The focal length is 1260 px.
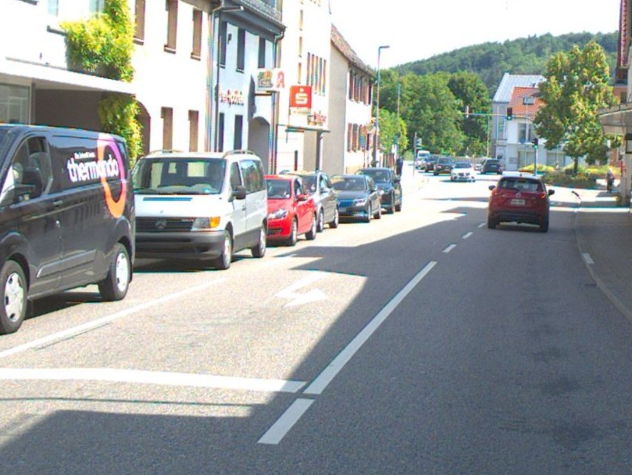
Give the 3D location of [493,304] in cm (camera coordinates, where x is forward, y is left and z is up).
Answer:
(1639, -231, -83)

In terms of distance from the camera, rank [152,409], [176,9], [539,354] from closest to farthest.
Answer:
[152,409], [539,354], [176,9]

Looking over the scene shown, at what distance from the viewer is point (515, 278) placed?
2045 centimetres

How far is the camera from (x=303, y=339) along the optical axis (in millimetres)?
11980

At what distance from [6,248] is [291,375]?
12.2 ft

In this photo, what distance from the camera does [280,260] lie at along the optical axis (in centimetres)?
2282

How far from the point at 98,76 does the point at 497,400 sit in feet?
53.8

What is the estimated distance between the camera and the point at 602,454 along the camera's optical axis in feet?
24.4

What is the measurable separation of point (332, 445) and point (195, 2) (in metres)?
28.4

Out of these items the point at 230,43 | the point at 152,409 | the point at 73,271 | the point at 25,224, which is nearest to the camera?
the point at 152,409

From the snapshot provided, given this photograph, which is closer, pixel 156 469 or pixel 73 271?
pixel 156 469

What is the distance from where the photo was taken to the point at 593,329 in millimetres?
14084

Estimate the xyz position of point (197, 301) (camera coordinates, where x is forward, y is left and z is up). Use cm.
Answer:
(1524, 140, -72)

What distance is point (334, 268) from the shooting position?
20.8 meters

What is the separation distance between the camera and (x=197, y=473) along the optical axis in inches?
270

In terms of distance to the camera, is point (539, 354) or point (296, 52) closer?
point (539, 354)

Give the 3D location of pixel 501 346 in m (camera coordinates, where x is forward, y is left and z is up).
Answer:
(12.17, -1.79, -1.00)

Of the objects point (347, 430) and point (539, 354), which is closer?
point (347, 430)

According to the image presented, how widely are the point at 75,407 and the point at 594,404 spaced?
3608 millimetres

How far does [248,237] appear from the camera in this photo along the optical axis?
20.9 metres

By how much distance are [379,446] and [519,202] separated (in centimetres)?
3043

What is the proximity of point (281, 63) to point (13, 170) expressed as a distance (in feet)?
107

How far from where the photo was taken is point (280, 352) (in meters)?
11.0
